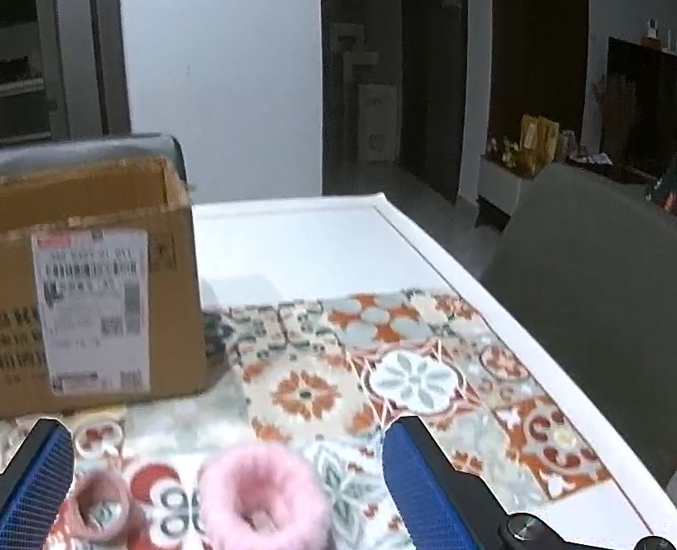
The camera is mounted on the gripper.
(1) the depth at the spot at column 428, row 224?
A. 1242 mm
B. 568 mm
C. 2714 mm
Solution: C
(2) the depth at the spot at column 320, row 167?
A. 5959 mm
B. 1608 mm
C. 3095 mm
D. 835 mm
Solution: B
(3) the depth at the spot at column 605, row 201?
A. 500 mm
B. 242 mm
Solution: A
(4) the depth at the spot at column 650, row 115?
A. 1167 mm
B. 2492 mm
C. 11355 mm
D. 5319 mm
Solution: B
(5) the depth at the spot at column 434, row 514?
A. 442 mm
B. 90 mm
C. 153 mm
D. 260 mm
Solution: B
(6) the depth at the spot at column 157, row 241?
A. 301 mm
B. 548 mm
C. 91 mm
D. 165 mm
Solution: A
